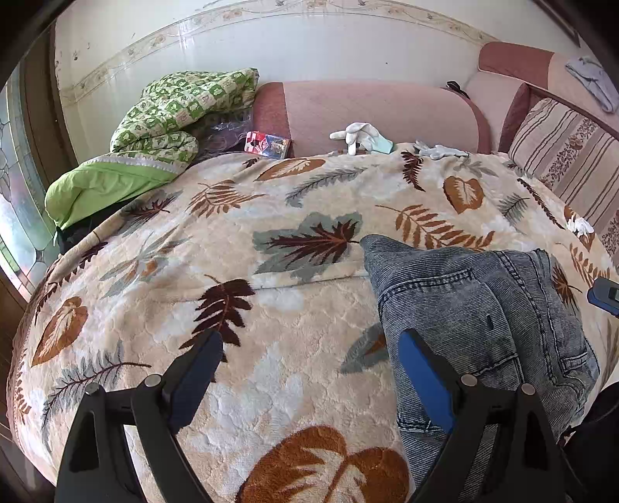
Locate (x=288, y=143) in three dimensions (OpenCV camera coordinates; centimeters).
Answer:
(-5.3, -28.0, 57.1)

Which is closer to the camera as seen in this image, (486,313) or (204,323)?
(486,313)

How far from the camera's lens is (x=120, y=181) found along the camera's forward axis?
38.7 centimetres

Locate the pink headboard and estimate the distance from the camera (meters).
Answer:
[387, 112], 0.563 meters

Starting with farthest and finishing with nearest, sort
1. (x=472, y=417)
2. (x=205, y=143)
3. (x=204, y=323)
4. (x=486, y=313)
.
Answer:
(x=205, y=143) > (x=204, y=323) > (x=486, y=313) > (x=472, y=417)

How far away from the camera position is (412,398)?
11.7 cm

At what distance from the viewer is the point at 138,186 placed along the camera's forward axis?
0.415 meters

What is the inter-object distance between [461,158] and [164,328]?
2.512ft

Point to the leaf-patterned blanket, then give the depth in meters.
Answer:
(232, 271), 0.266 meters

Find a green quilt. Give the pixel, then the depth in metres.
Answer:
(162,128), 0.447 metres

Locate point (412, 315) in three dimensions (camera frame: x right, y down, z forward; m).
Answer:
(0.072, 0.044, 0.151)

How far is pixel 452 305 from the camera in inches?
5.96

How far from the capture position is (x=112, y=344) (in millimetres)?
176

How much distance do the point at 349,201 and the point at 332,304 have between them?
20.2 centimetres

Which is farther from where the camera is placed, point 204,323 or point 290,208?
point 290,208

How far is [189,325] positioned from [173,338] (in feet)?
0.073

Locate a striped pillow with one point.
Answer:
[573,162]

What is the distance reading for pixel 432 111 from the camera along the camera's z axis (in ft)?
1.867

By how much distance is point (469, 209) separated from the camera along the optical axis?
1.128 ft

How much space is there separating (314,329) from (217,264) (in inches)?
5.86

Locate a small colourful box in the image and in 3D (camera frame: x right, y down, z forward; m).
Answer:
[267,145], at (-0.108, -0.278, 0.573)

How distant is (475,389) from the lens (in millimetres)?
58
